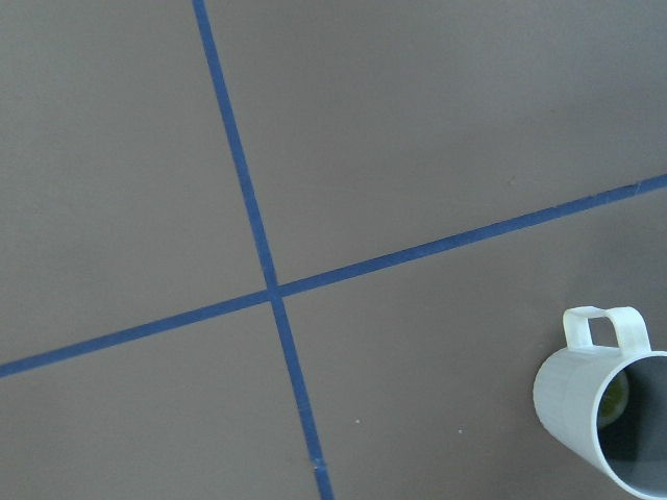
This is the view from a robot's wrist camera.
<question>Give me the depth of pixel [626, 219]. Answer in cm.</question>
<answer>about 38.8 centimeters</answer>
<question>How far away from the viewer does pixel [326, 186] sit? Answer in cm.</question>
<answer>about 39.4 centimeters</answer>
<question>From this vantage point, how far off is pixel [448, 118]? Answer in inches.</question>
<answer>about 15.7 inches</answer>
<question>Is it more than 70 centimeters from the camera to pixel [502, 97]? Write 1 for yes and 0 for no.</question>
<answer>0</answer>
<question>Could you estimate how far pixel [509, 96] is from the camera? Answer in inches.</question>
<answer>about 15.7 inches</answer>
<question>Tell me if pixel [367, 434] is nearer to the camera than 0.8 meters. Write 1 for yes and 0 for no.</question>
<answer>1</answer>
